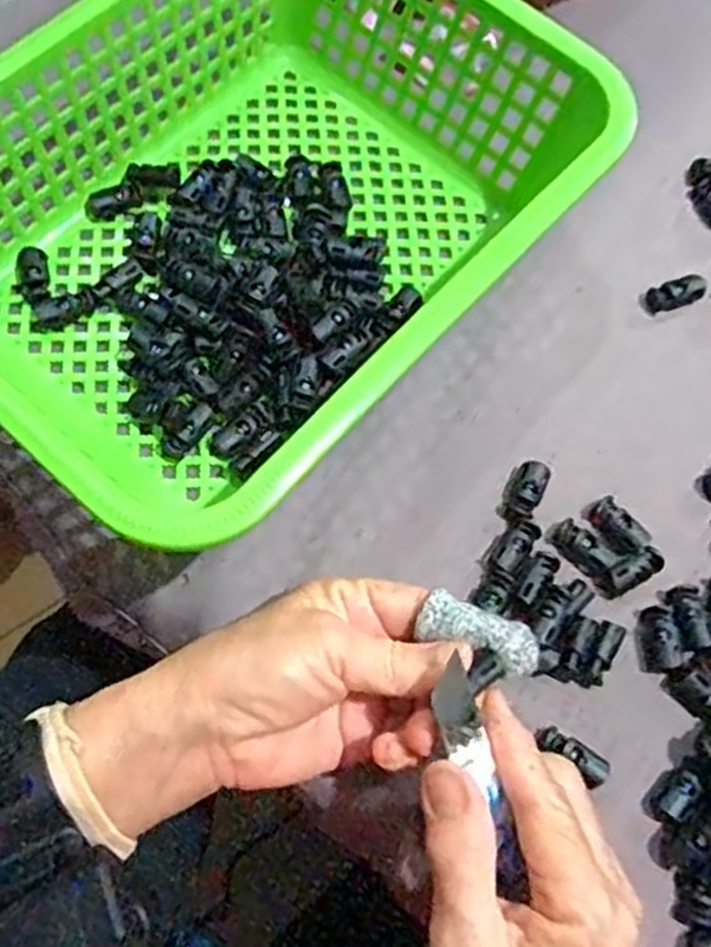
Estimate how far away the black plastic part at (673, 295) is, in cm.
39.6
